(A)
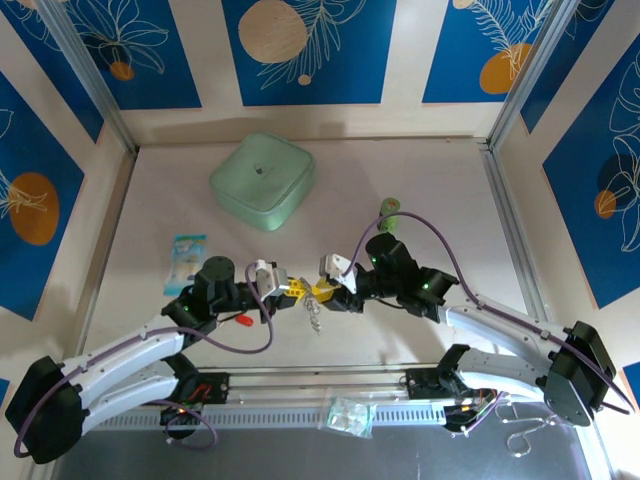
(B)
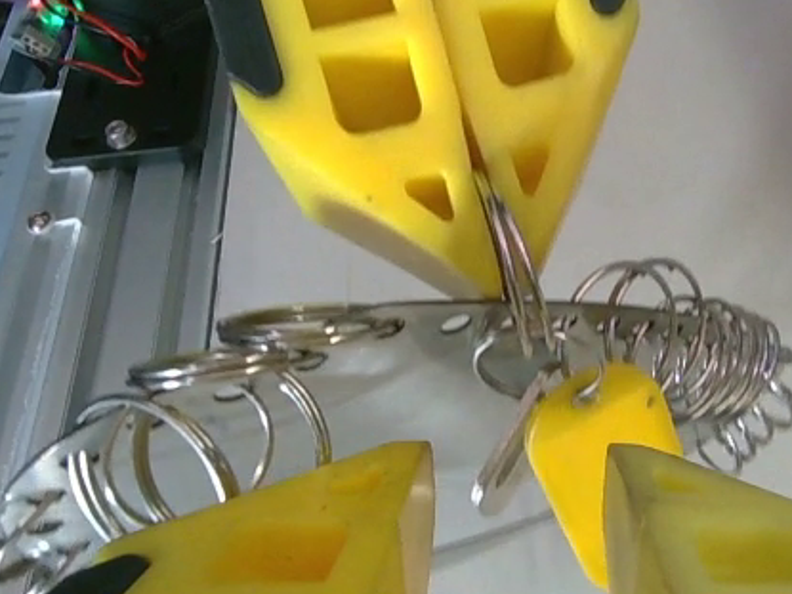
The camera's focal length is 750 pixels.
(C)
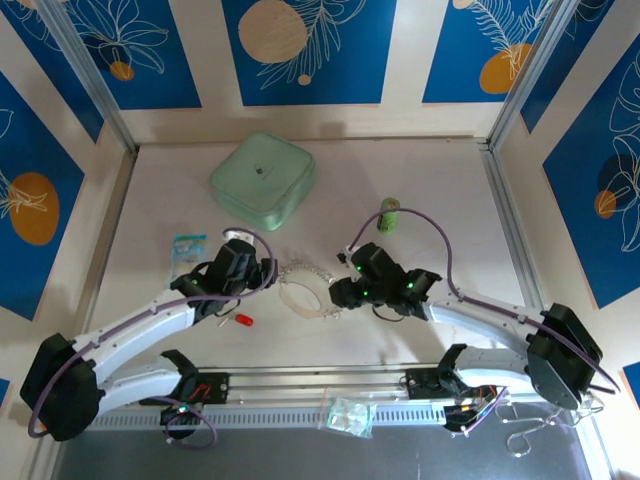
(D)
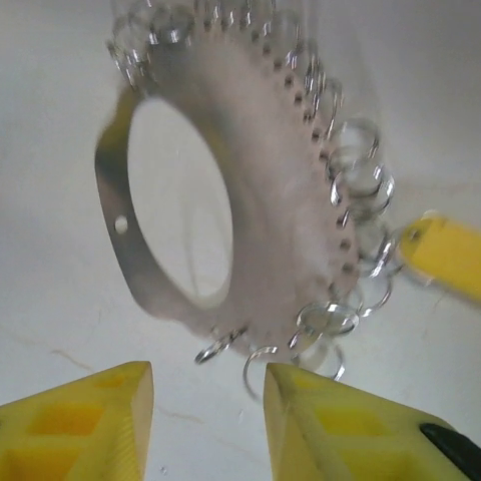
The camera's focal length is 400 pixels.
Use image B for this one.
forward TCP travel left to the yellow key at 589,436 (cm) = 1.3
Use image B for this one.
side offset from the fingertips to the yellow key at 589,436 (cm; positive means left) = -1.0
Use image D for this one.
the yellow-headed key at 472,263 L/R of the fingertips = right
